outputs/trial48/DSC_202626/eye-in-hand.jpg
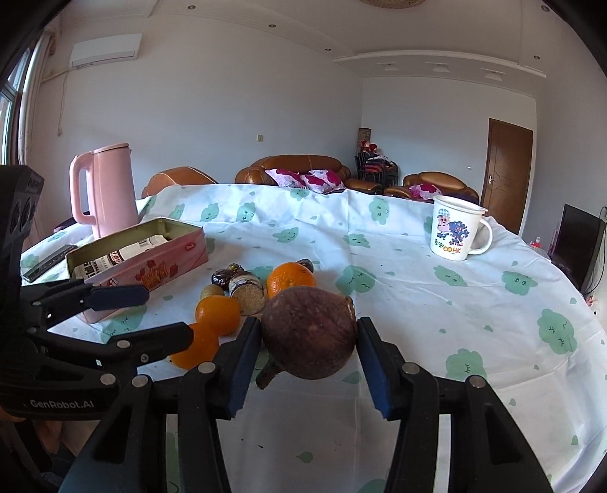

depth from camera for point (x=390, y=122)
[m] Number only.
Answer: 3.97
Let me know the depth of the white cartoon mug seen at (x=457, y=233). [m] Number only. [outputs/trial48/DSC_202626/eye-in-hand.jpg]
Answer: 0.33
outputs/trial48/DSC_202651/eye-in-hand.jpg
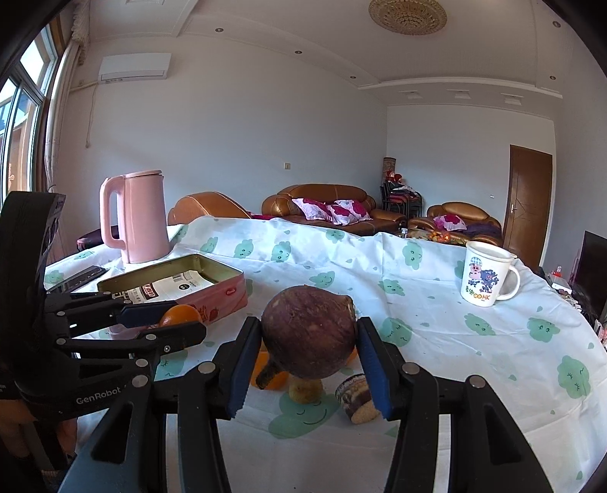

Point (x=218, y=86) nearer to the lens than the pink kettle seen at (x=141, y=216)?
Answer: no
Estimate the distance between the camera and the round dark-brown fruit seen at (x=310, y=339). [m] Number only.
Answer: 0.10
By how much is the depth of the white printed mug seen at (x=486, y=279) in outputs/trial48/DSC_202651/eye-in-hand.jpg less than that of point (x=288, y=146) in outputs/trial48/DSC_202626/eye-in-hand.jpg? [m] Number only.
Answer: 2.96
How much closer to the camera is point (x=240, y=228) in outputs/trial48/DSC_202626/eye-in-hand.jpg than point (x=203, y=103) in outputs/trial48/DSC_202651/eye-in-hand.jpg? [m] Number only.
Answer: 1.71
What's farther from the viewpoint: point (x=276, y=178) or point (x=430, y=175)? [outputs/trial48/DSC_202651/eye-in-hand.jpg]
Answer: point (x=430, y=175)
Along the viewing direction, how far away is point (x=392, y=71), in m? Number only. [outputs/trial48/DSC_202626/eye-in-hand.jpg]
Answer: 3.37
